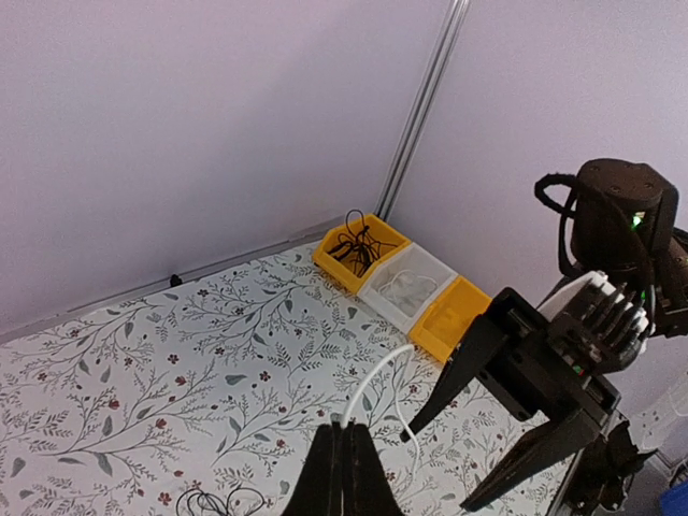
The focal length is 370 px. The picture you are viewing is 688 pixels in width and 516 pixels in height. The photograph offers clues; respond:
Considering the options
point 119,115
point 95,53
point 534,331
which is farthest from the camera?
point 119,115

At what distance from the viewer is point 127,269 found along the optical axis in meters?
0.56

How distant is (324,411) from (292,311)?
0.20m

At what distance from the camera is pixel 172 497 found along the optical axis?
346mm

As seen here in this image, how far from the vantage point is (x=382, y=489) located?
0.06m

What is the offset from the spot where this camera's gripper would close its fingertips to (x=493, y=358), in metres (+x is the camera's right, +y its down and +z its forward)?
(0.097, 0.016, 0.120)

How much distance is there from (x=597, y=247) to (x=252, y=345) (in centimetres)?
50.0

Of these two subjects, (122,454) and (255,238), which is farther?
(255,238)

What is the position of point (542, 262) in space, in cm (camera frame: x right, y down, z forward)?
(43.4, 2.1, 70.9)

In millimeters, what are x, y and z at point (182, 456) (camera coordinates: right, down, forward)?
(-203, 261, 391)

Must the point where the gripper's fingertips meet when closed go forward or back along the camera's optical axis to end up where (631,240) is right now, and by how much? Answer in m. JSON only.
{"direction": "forward", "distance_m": 0.078}

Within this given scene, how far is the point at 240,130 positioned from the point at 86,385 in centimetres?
45.6

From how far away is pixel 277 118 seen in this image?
588mm

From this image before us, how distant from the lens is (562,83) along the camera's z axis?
57.1cm

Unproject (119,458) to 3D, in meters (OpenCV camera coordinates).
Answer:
(-0.281, 0.261, 0.357)

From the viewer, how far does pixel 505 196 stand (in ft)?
2.41

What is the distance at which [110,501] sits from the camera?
0.31 metres

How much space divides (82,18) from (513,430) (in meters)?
0.87

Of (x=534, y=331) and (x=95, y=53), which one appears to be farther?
(x=95, y=53)

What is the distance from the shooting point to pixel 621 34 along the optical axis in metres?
0.45

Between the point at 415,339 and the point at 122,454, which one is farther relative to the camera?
the point at 415,339

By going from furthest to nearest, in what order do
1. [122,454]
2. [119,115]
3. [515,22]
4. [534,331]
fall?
[515,22]
[119,115]
[122,454]
[534,331]

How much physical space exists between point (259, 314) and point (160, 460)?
29.8 cm

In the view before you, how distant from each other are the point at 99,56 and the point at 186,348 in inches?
16.98

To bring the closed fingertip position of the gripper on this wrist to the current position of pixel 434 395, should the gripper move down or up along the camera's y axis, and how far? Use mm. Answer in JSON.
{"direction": "down", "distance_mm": 24}

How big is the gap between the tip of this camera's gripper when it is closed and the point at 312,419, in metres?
0.44

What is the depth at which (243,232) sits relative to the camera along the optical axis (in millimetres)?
705
